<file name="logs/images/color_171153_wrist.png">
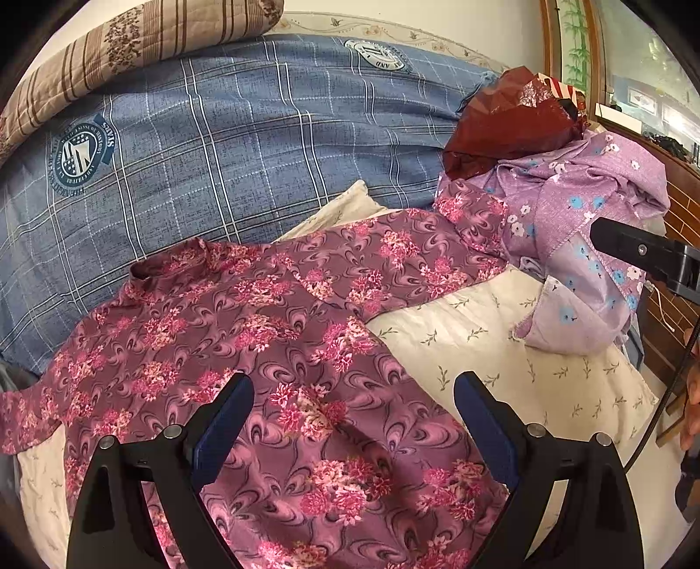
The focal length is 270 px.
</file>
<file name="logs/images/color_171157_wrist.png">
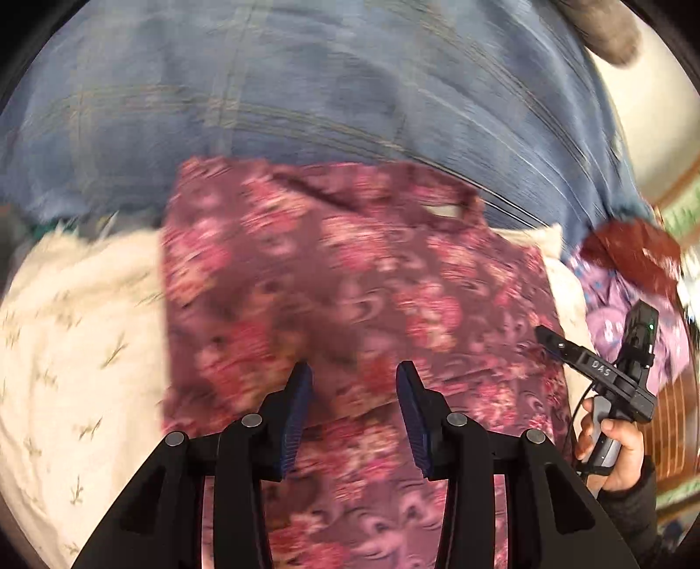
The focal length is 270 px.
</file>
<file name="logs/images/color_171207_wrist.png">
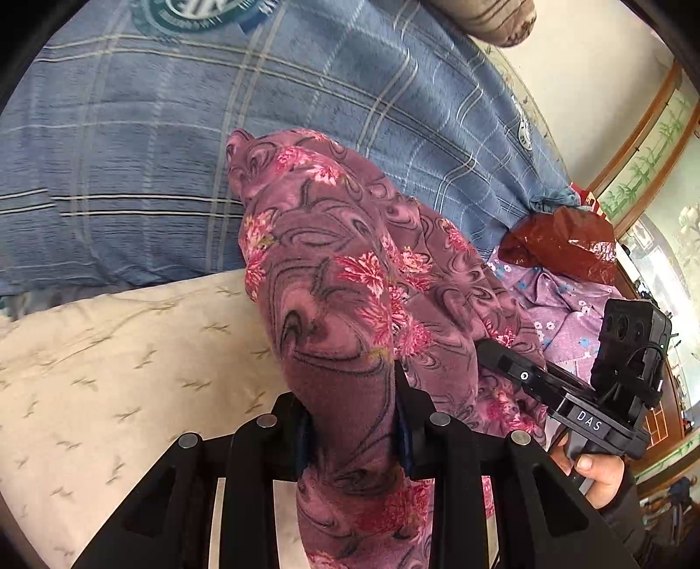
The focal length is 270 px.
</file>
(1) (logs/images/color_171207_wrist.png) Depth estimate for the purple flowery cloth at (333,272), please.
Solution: About 8.7 cm
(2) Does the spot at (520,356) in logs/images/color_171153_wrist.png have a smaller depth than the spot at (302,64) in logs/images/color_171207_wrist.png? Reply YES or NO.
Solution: NO
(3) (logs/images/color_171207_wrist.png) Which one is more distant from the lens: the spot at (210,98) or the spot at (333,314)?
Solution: The spot at (210,98)
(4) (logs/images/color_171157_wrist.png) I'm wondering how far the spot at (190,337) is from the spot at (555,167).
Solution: About 42.2 cm
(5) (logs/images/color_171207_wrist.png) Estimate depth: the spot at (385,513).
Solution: About 7.6 cm
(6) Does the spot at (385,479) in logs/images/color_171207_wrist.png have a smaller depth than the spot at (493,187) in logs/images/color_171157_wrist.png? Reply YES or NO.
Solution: YES
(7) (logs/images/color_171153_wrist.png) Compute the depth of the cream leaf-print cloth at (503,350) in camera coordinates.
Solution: About 28.3 cm
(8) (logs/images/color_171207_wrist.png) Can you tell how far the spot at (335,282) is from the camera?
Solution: About 8.5 cm
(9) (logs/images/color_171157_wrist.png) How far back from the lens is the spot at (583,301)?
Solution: About 33.8 cm
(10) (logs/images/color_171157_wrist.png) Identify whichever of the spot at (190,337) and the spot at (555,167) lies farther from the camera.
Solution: The spot at (555,167)
